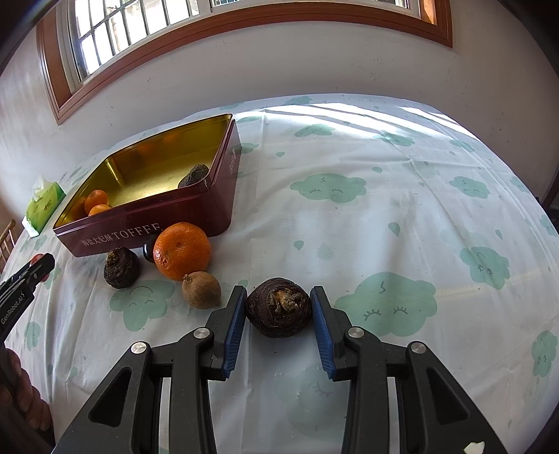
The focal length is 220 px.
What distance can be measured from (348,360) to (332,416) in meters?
0.050

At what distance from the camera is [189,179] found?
188 mm

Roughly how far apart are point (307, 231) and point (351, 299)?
0.207ft

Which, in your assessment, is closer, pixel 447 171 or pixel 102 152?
pixel 447 171

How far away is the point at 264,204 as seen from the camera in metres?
0.190

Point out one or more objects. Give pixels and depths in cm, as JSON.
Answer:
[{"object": "dark brown round fruit", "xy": [278, 307], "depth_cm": 10.5}, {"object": "small brown fruit", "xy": [202, 290], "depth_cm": 11.8}]

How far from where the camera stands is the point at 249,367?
0.104m

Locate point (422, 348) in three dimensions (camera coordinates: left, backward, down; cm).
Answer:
(-5.6, -6.2, 4.3)

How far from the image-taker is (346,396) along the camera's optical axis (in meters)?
0.086

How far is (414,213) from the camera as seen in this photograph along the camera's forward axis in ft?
0.531

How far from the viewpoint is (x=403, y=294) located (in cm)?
11.9

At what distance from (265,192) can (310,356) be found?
0.148 meters

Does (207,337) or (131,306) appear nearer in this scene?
(207,337)

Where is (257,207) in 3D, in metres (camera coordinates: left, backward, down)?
(0.018, -0.188, -0.027)

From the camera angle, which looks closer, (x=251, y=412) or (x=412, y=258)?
(x=251, y=412)

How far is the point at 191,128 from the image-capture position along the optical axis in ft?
0.847

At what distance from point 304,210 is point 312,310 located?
0.302 ft

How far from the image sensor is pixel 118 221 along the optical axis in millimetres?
152
